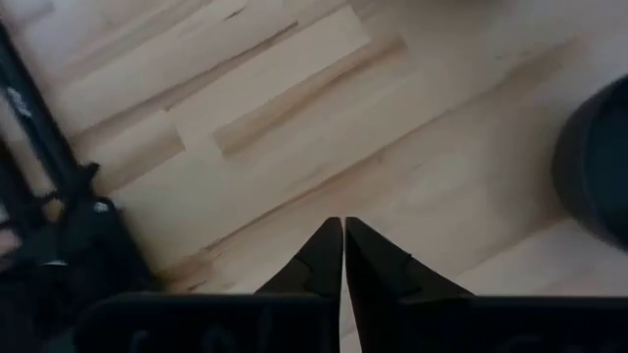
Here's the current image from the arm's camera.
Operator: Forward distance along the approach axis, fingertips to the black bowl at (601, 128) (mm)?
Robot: 186 mm along the approach axis.
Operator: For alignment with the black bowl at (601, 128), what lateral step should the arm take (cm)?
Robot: Something like 24.6 cm right.
